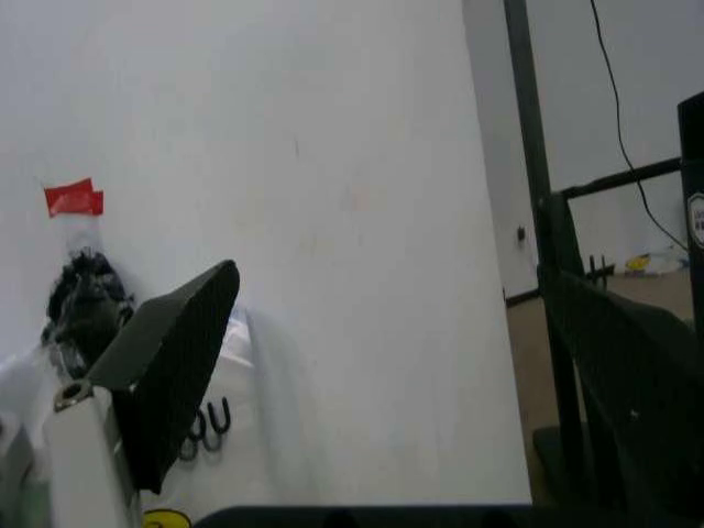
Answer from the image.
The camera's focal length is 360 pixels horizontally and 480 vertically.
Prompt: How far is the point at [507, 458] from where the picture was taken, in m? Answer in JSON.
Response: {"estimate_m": 0.484}

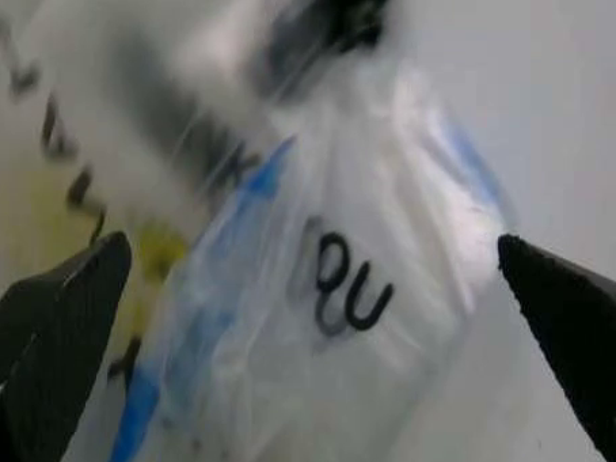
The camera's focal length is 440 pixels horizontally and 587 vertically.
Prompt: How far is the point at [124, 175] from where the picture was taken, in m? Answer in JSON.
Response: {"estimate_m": 0.321}

